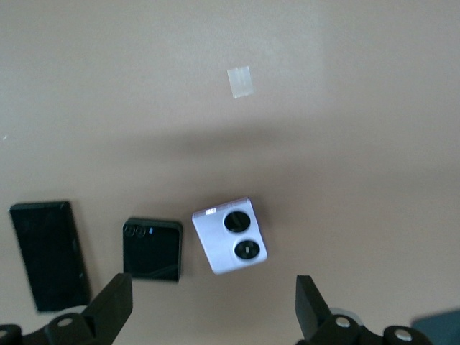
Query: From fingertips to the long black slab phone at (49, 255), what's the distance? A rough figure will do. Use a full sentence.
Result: The long black slab phone at (49, 255) sits 296 mm from the gripper's fingertips.
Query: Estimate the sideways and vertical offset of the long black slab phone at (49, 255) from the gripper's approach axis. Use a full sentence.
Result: It's 224 mm to the left and 56 mm down in the gripper's frame.
